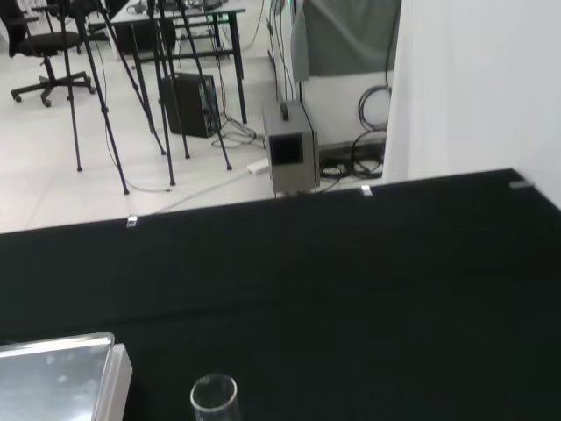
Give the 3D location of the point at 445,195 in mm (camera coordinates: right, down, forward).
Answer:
(333, -33, 1099)

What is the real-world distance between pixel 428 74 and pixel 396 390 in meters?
1.131

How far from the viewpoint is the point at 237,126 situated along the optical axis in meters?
3.397

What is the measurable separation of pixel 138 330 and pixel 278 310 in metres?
0.215

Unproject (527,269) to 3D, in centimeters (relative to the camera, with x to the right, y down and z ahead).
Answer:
(39.5, 9.4, 87.4)

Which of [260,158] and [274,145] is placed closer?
[274,145]

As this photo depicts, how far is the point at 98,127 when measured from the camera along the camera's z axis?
3580 mm

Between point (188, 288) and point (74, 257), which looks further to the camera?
point (74, 257)

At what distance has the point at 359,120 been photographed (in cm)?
268.7

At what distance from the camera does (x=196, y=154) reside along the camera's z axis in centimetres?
308.2

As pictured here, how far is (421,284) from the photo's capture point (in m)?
0.859

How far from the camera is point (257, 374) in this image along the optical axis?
72.5 cm

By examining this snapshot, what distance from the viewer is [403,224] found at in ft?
3.339

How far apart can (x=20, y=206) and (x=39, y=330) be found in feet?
6.886

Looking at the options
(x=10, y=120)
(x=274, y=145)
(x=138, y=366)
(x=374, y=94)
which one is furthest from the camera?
(x=10, y=120)

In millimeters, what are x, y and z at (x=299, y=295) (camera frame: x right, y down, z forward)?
(26, 135, 858)

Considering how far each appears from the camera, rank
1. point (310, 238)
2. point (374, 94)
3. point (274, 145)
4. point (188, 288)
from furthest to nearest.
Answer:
point (374, 94) → point (274, 145) → point (310, 238) → point (188, 288)

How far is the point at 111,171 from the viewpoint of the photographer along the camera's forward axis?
9.771 ft

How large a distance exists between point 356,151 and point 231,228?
1.825m

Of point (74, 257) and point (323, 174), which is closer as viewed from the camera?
point (74, 257)

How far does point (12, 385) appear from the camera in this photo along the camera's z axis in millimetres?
651

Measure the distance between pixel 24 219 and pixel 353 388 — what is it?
232.0cm

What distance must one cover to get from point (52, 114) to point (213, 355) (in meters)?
3.594
